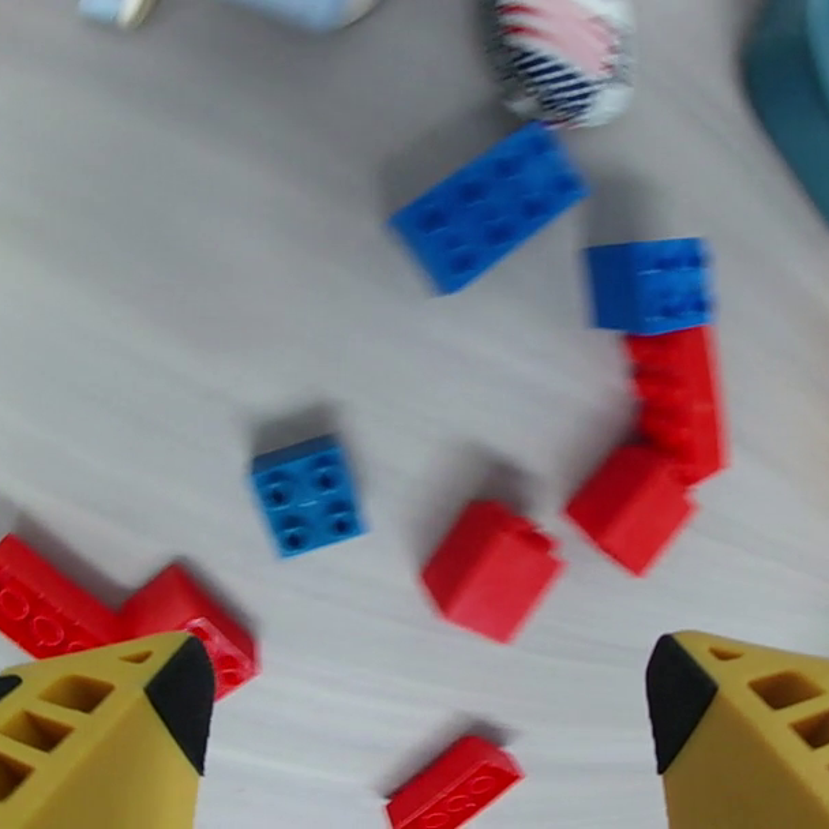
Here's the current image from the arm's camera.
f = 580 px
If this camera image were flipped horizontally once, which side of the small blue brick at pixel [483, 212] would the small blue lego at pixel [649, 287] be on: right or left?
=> left
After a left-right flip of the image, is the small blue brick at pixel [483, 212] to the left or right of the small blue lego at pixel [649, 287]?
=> right
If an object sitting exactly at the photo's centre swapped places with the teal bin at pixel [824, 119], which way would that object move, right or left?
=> right
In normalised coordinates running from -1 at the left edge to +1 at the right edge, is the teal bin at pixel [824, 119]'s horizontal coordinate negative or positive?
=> positive
